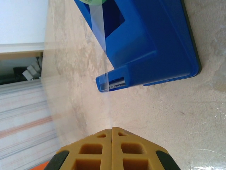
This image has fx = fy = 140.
Pick the nearer of the tape dispenser at (151, 46) and pixel (94, 116).
Answer: the tape dispenser at (151, 46)
Check whether pixel (224, 91) lies at a greater depth than pixel (74, 59). (yes/no)
Answer: no
How far from the camera would you say pixel (121, 108) is?
Answer: 21.2 cm
If you measured straight from the tape dispenser at (151, 46) to pixel (121, 108) with a ruler, what would you get?
Answer: 13.8 cm
What margin of depth does pixel (61, 14) have over pixel (214, 17)?
Answer: 24.0 cm
